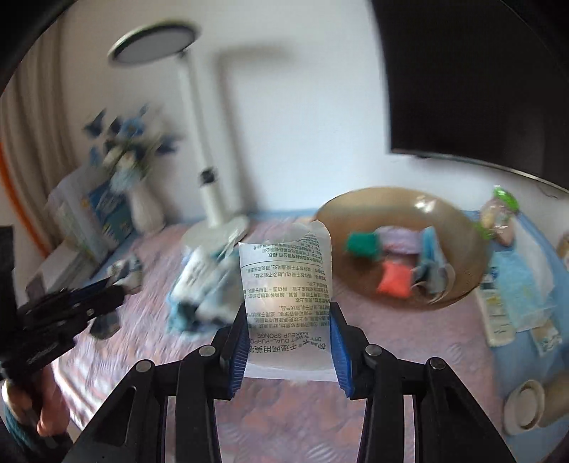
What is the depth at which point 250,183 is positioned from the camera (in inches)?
20.18

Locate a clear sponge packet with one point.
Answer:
[286,296]

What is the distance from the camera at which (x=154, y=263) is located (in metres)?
0.430

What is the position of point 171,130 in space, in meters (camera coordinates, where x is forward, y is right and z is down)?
(0.441, -0.292, -0.307)

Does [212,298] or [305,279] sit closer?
[305,279]

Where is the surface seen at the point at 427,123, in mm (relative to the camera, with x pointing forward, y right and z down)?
(263, 233, -212)

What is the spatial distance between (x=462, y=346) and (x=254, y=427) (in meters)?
0.261

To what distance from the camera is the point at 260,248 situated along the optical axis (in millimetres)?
115

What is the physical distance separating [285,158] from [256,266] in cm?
40.7

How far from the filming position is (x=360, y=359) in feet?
0.237

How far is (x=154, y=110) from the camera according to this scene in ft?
1.332

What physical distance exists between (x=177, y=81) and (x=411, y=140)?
0.519m

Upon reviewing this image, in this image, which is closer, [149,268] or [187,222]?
[149,268]

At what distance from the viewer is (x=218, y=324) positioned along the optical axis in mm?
254

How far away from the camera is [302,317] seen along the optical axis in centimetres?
10.6

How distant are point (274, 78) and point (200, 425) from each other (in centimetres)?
49.8

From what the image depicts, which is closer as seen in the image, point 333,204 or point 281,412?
point 281,412

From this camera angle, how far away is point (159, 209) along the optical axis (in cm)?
56.7
